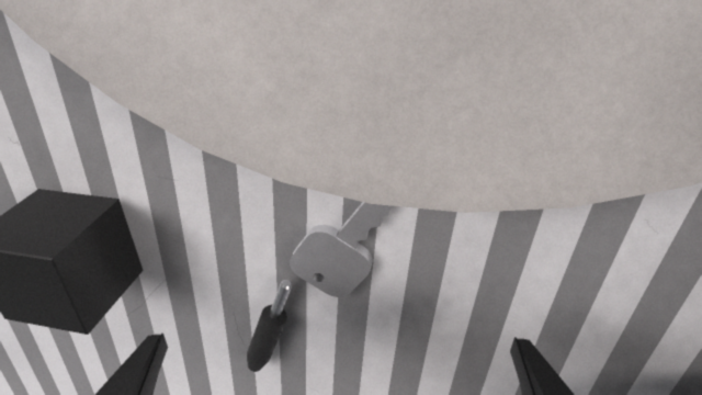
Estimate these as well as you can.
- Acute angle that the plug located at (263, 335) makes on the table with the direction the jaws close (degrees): 71
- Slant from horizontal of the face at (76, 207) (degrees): 90
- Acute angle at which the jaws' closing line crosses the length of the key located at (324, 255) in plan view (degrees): 59
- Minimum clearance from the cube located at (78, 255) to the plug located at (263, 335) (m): 0.048
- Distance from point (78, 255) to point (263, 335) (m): 0.066
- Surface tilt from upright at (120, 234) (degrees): 0
